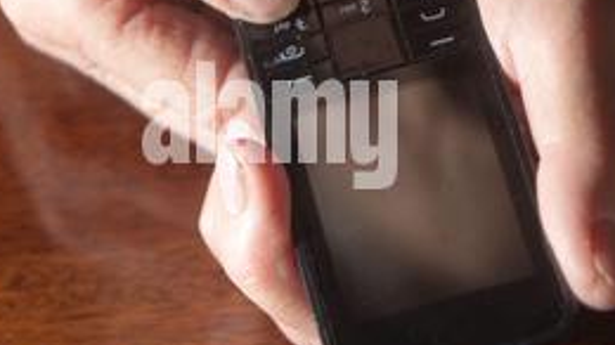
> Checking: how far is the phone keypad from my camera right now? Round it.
Roughly 0.43 m.
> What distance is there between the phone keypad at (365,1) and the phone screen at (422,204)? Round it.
Roughly 0.05 m.
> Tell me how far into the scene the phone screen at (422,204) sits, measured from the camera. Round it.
Roughly 0.42 m.
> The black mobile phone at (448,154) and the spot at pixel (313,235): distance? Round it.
Roughly 0.03 m.
